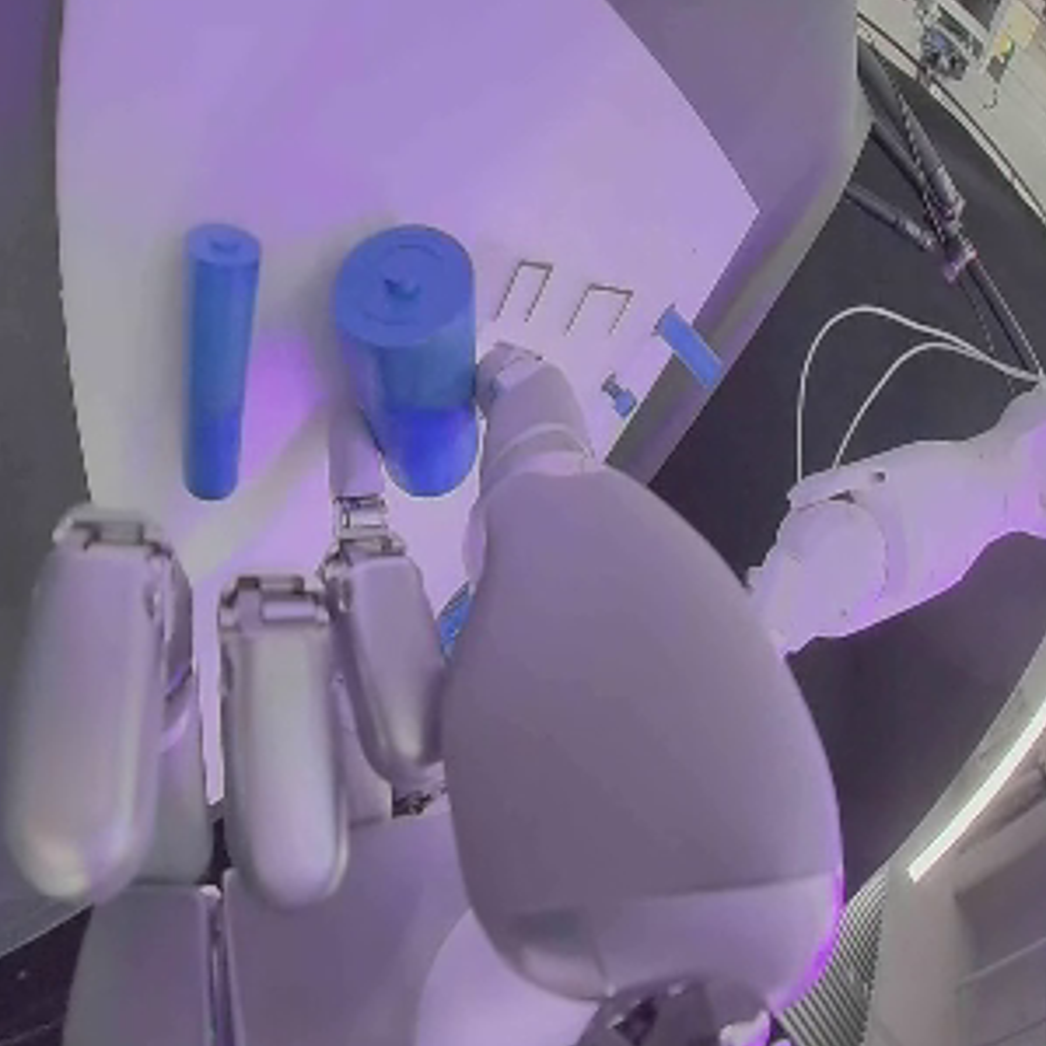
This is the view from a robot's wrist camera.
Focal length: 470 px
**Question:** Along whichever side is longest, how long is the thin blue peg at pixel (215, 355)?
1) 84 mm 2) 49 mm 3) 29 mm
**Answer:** 2)

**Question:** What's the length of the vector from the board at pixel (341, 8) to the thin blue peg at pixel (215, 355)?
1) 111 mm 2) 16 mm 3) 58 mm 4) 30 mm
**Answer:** 3)

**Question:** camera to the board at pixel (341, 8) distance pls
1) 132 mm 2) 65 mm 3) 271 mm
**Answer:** 2)

